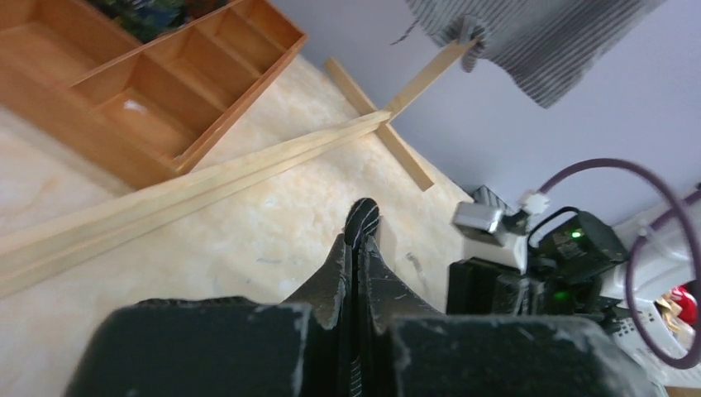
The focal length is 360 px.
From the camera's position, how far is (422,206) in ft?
1.824

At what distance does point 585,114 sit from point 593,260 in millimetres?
437

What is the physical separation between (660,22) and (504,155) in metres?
0.308

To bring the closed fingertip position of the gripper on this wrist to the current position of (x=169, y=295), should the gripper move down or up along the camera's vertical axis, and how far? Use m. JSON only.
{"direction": "down", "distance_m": 0.050}

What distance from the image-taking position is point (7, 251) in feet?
0.561

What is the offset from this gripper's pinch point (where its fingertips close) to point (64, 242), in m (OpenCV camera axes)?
(-0.160, 0.005, 0.044)

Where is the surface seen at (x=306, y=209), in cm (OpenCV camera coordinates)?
(-5.5, 1.2, 39.0)

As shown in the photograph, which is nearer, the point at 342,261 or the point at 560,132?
the point at 342,261

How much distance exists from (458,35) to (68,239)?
38.3 cm

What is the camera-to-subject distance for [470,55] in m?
0.395

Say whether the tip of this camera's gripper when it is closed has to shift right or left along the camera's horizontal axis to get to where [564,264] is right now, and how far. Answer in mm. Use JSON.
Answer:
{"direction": "right", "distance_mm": 201}

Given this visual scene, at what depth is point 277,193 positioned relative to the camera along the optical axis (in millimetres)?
375

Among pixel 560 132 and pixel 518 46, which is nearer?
pixel 518 46

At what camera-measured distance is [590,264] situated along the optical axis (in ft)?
1.088

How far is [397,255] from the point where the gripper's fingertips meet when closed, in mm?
310

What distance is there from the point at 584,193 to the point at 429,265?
0.482 metres

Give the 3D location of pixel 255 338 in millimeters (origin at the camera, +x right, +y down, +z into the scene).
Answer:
(-9, 13, 32)

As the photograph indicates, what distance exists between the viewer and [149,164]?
0.842 ft

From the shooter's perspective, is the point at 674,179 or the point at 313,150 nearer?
the point at 313,150

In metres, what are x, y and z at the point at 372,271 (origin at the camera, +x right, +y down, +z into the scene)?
(0.005, 0.021, 0.102)

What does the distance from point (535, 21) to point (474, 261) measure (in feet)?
0.862

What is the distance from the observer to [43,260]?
0.673 feet

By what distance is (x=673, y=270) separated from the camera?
35.6cm

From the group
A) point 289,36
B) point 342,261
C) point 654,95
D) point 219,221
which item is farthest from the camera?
point 654,95

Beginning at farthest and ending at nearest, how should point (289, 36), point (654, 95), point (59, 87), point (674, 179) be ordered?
point (674, 179)
point (654, 95)
point (289, 36)
point (59, 87)

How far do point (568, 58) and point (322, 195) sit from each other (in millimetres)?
311

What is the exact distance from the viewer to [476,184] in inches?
30.83
